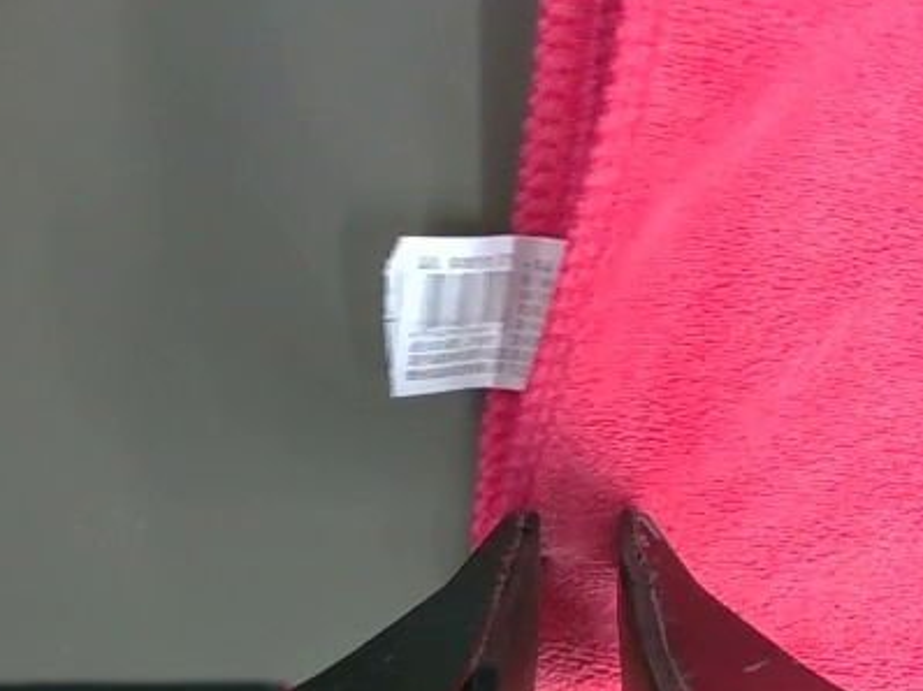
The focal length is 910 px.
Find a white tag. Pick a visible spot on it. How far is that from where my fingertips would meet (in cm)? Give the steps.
Where the fingertips would meet: at (574, 535), depth ~ 14.9 cm
White tag: at (471, 311), depth ~ 13.4 cm
Forward = object depth - fingertip depth = 13.4 - 14.9 = -1.5 cm
Right of the fingertips ~ -1.5 cm
Down from the fingertips ~ -3.5 cm
Straight-line distance = sqrt(forward**2 + right**2 + down**2) = sqrt((-1.5)**2 + (-1.5)**2 + (-3.5)**2) = 4.1 cm
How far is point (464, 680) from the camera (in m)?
0.081
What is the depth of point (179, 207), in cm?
13.1
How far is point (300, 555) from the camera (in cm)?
15.0
